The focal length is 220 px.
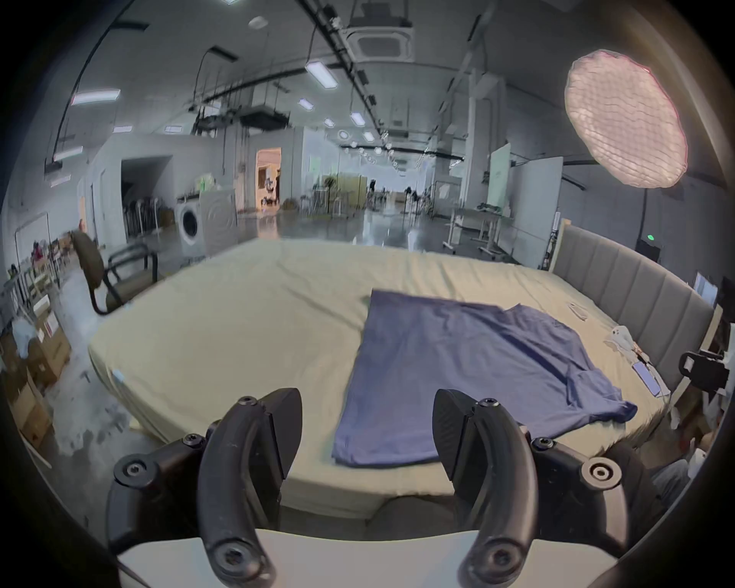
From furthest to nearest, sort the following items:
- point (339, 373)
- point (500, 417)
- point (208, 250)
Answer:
1. point (208, 250)
2. point (339, 373)
3. point (500, 417)

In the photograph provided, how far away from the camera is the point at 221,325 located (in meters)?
0.44

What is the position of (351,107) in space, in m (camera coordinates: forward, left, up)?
(5.399, 0.525, 6.123)

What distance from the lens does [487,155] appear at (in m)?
4.62

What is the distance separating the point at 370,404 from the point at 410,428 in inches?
2.78

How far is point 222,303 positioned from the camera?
1.744ft

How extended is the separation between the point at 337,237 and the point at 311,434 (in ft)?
11.65

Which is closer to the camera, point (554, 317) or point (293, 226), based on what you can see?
point (554, 317)

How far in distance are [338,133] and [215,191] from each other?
20.192ft

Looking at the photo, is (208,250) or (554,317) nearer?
(554,317)

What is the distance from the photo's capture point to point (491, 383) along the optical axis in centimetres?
35.4

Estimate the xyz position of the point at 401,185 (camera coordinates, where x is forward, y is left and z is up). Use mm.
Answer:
(6643, -1110, 3670)

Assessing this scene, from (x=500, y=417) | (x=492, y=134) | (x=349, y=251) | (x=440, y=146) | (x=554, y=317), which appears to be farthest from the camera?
(x=440, y=146)

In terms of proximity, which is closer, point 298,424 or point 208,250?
point 298,424

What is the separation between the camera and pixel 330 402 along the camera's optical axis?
30.6 cm

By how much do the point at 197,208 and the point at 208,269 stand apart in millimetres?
1765

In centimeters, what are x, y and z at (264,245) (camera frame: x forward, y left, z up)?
(109.8, 56.9, 27.3)

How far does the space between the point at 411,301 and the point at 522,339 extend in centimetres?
32.4

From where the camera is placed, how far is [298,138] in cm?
550.2

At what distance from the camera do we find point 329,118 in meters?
5.71

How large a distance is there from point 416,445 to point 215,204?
276.5cm

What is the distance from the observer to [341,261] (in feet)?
2.97

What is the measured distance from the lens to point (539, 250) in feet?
7.94
